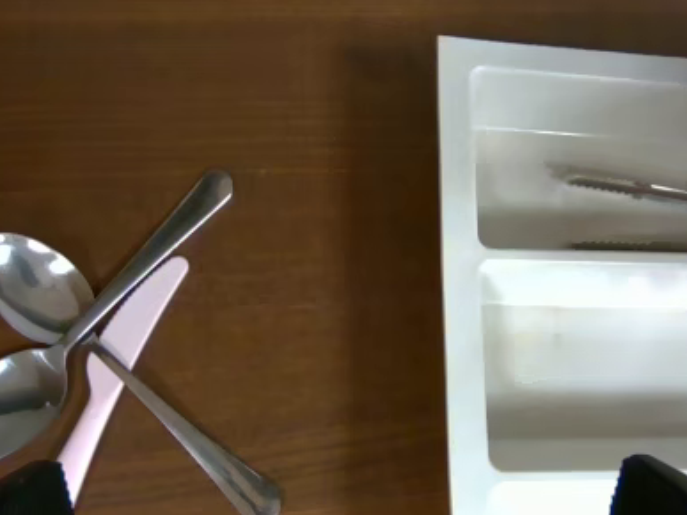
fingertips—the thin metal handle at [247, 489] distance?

~205 mm

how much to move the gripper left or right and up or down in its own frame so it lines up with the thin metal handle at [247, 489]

left 48 mm, down 143 mm

